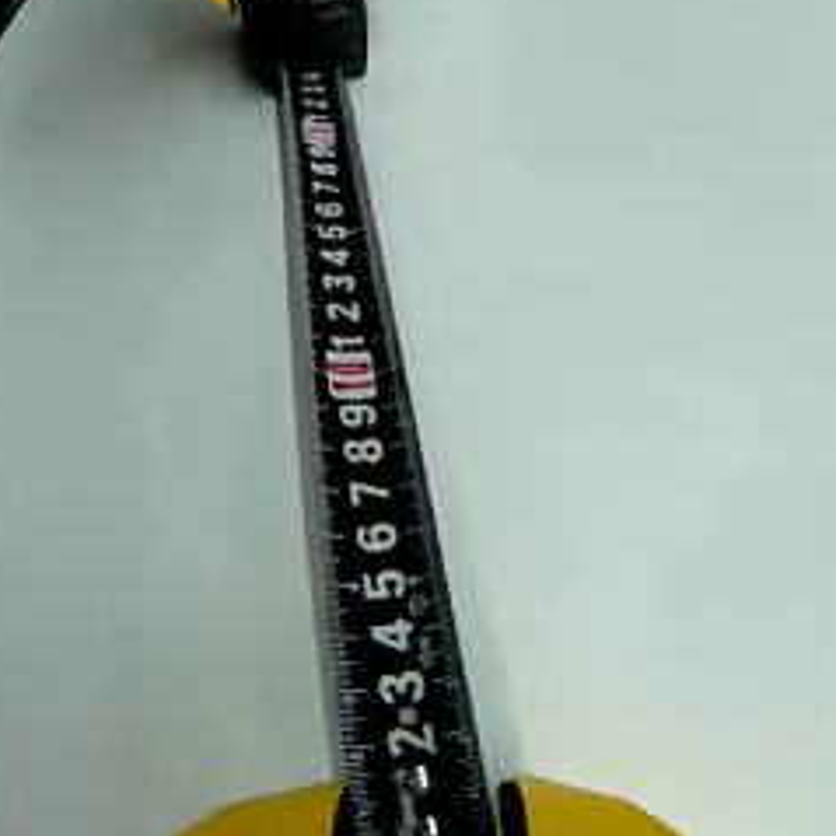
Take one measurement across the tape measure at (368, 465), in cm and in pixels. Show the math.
Physical span ≈ 2.3 cm
Endpoints: (310, 476), (420, 456)
Span in pixels = √((420 - 310)² + (476 - 456)²) = 112 px
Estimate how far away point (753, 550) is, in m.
0.142
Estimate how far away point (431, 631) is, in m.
0.132
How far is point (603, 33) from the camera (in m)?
0.242
